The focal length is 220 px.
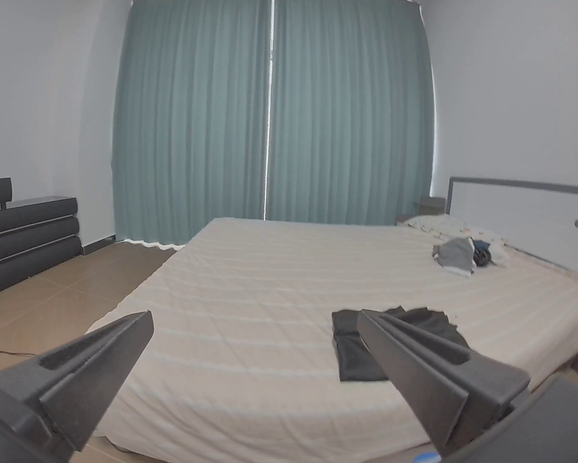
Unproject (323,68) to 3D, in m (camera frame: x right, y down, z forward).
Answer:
(0.374, -1.487, 1.717)

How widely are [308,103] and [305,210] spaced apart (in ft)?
3.217

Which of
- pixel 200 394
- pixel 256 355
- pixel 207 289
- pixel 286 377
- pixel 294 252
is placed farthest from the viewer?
pixel 294 252

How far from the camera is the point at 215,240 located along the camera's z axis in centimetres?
108.8

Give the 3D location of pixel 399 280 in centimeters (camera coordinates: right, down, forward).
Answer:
(41.6, 18.7, 79.2)

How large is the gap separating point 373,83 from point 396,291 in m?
1.962

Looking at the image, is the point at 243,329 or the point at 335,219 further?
the point at 335,219

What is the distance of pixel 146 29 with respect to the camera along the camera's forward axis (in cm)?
141.1

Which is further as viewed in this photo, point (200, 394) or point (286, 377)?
point (286, 377)

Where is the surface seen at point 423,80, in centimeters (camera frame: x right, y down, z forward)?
(144.5, -146.7, 178.2)

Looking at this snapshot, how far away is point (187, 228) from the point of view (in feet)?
6.659

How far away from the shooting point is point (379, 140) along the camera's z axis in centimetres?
192.9

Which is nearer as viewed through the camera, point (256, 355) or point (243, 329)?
point (256, 355)

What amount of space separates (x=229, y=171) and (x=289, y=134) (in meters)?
0.644

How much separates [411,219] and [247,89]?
184.9 centimetres

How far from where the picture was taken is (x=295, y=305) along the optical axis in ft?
1.987

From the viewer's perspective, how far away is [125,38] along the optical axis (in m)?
1.392

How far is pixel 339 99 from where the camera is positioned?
5.922 ft

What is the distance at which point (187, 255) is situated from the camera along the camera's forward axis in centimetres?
82.2

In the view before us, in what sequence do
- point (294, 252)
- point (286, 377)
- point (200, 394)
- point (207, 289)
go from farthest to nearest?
point (294, 252)
point (207, 289)
point (286, 377)
point (200, 394)

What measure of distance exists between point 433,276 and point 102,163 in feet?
8.752

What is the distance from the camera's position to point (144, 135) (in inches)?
68.21

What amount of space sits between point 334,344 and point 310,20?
252.9 cm
